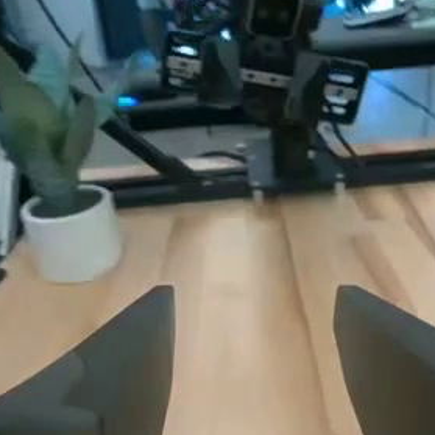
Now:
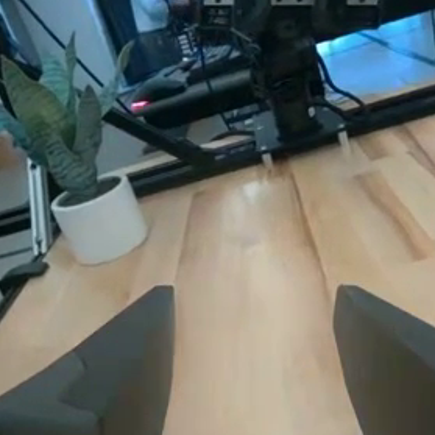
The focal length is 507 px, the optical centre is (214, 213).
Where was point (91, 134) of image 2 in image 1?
[81, 145]
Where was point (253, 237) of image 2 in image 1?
[237, 288]
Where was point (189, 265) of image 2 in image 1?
hidden
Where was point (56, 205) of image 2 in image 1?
[28, 212]
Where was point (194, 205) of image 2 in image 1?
[174, 231]
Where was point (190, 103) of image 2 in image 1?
[179, 111]
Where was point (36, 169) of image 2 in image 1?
[9, 163]
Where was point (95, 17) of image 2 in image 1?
out of view
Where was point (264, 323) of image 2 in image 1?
[246, 404]
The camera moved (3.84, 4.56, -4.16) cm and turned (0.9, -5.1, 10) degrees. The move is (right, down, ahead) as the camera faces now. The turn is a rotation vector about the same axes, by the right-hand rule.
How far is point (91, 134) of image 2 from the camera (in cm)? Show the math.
In image 1: (81, 145)
Lens distortion: small
Corrected for the turn = (81, 145) rotated by (-0.9, 5.1, -10) degrees = (119, 174)
Shift in y = 174 - 134 = 40 px
Pixels from centre = 174 - 213 = -39 px
Depth = (focal length * move down - pixels from centre * move ahead) / shift = (507 * 4.56 - (-39) * (-4.16)) / 40 = (2311.92 - 162.24) / 40 = 2149.68 / 40 = 53.7 cm
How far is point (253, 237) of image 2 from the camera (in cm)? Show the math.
In image 1: (237, 288)
Lens distortion: small
Corrected for the turn = (237, 288) rotated by (-0.9, 5.1, -10) degrees = (296, 288)
Shift in y = 288 - 237 = 51 px
Pixels from centre = 288 - 213 = 75 px
Depth = (focal length * move down - pixels from centre * move ahead) / shift = (507 * 4.56 - 75 * (-4.16)) / 51 = (2311.92 - (-312)) / 51 = 2623.92 / 51 = 51.4 cm
